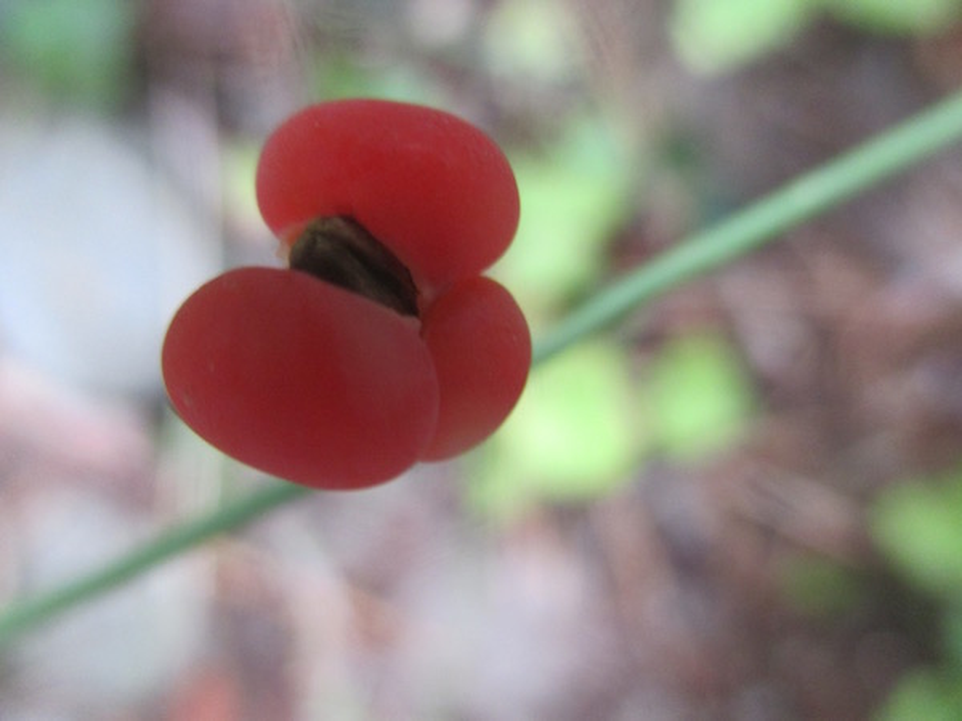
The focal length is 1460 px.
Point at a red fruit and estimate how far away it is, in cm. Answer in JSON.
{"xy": [361, 302], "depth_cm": 4.3}
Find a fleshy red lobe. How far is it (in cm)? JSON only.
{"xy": [300, 377], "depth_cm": 4.2}
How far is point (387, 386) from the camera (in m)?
0.043
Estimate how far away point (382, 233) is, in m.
0.047
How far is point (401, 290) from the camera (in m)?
0.047
